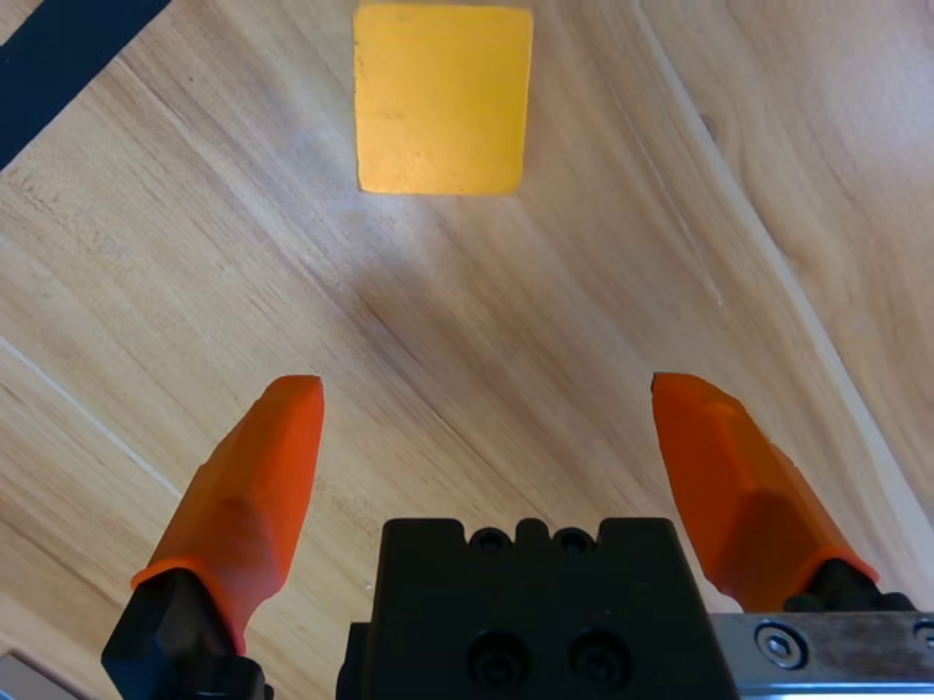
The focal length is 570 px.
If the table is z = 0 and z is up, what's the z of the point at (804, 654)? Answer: Measured up from the table, the point at (804, 654) is at 0.126 metres.
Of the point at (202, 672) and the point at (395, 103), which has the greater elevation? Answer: The one that's higher is the point at (202, 672).
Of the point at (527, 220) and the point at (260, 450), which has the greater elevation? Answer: The one that's higher is the point at (260, 450).
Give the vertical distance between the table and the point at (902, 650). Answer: Relative to the table, the height of the point at (902, 650) is 0.126 metres.
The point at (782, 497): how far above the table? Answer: Measured up from the table, the point at (782, 497) is at 0.098 metres.
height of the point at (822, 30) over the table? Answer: Relative to the table, the height of the point at (822, 30) is 0.000 metres.
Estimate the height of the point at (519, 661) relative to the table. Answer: The point at (519, 661) is 0.131 metres above the table.
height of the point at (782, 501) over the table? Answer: Measured up from the table, the point at (782, 501) is at 0.098 metres.
